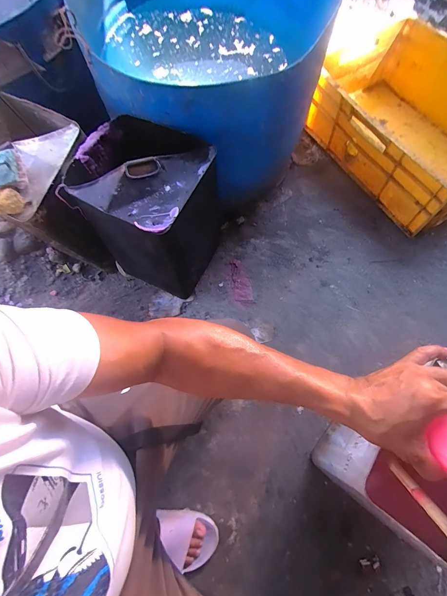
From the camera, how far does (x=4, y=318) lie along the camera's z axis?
0.782ft

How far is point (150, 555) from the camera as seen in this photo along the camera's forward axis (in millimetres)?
407

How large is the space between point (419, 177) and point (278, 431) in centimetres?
73.6

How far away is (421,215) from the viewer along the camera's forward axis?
0.83 metres

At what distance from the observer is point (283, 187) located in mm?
1007

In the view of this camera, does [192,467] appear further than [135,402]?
Yes

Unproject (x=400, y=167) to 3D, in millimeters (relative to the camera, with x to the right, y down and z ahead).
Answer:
(473, -347, 803)

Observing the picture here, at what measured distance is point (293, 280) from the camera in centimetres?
88.6

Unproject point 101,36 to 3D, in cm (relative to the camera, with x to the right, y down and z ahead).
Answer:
(-32.9, -70.3, 83.4)

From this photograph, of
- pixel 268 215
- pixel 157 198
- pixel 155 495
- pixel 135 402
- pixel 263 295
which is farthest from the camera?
pixel 268 215

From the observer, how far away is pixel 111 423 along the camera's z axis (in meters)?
0.46

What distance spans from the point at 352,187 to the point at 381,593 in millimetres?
1051

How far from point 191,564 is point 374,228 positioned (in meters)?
0.99

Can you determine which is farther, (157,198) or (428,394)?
(157,198)

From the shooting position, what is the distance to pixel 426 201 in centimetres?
78.1

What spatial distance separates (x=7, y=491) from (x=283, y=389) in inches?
10.29

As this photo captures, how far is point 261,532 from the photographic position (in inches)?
25.74

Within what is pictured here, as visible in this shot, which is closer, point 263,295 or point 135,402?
point 135,402

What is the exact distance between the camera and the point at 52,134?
61.6 centimetres

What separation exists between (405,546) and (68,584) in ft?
2.32

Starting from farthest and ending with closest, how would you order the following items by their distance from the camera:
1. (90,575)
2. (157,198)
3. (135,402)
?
(157,198), (135,402), (90,575)

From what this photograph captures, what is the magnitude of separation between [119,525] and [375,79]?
142.1cm

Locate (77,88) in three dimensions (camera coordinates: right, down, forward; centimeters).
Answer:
(-34.6, -49.7, 73.4)
